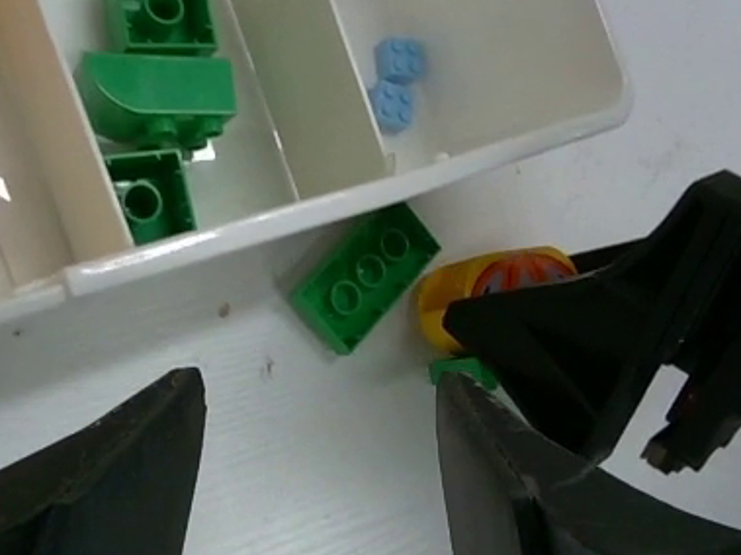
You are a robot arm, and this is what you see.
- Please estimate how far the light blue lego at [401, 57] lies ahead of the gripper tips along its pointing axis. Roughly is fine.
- Roughly 8 in
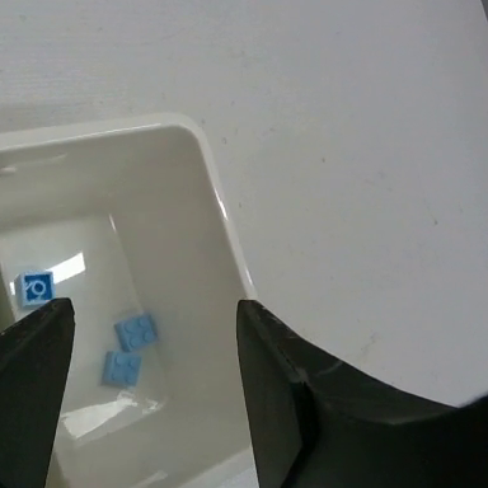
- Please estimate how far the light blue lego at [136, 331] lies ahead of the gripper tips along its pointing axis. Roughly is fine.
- Roughly 2 in
